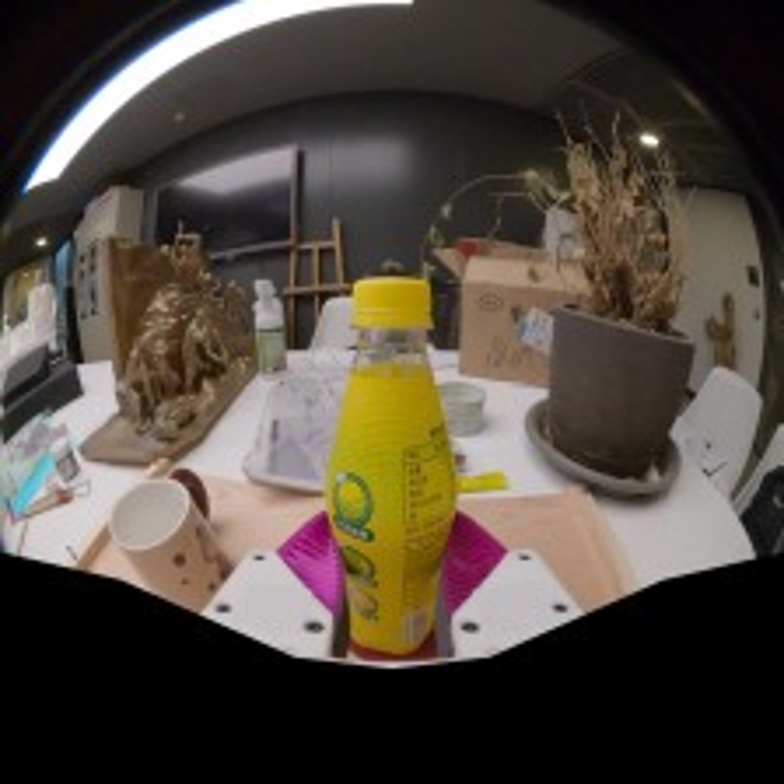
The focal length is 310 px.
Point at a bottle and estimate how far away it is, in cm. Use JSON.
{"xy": [390, 488], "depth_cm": 9.9}
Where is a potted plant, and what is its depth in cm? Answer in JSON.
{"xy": [617, 362], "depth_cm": 26.1}
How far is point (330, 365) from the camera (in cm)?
72.0
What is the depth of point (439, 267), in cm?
219.3
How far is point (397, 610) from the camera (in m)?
0.117
